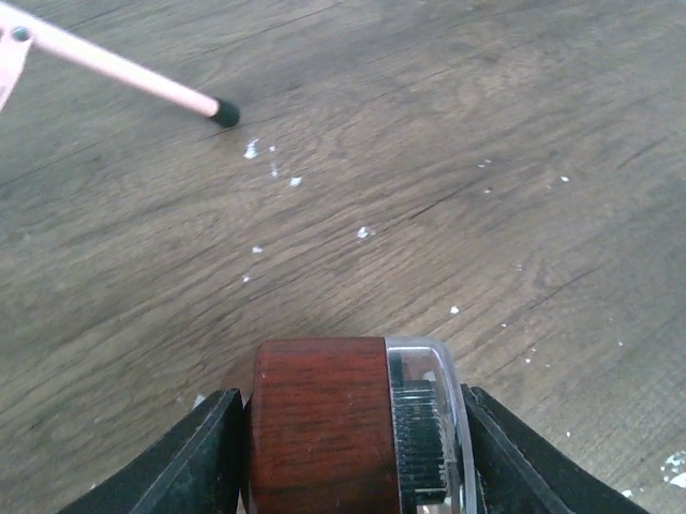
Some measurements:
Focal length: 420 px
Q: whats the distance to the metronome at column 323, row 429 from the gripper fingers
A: Around 0.027 meters
